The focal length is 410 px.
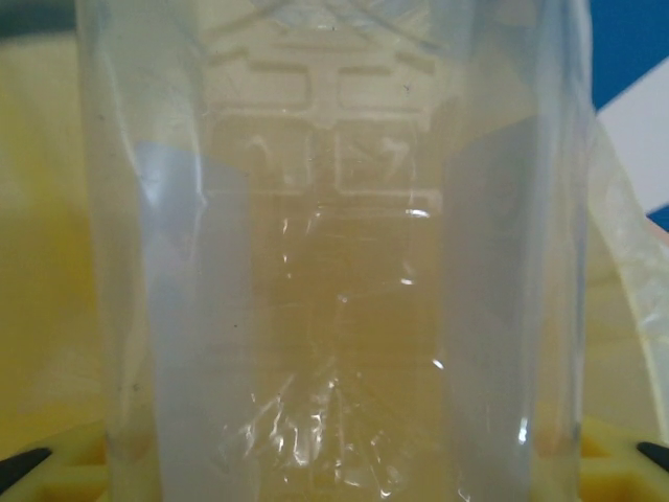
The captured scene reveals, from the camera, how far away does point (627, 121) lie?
378 millimetres

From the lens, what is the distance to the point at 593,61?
357 millimetres

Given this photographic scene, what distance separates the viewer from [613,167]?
41.6 centimetres

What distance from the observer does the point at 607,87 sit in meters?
0.366

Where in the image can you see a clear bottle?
(335,263)

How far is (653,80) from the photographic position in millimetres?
345

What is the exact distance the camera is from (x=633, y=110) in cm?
36.8

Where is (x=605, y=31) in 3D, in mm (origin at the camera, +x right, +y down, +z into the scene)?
(225, -181, 338)

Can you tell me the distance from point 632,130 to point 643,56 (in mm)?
69

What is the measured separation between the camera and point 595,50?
35.1 centimetres

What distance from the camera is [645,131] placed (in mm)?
377

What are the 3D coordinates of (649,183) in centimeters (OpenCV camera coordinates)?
(31.7, -6.7, 40.9)
